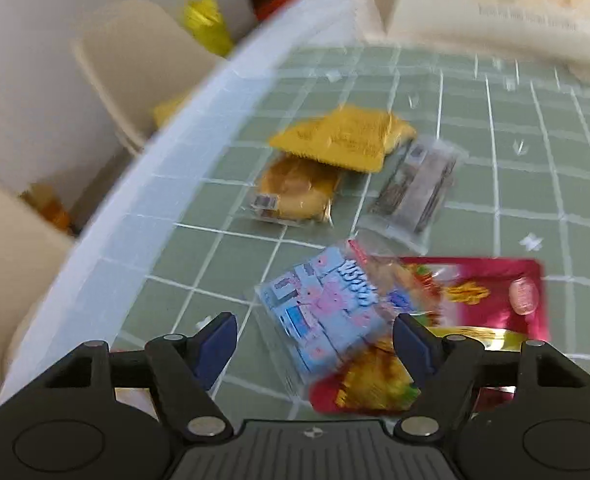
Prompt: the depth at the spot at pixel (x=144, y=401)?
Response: 0.176 m

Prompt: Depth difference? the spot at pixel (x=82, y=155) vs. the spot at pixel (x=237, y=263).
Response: 1.414 m

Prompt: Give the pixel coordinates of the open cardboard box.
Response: No open cardboard box in view, so I can't say.

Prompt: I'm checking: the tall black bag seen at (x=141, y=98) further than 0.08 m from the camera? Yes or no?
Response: I can't tell, because I don't see any tall black bag.

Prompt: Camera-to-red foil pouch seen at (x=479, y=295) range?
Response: 0.178 m

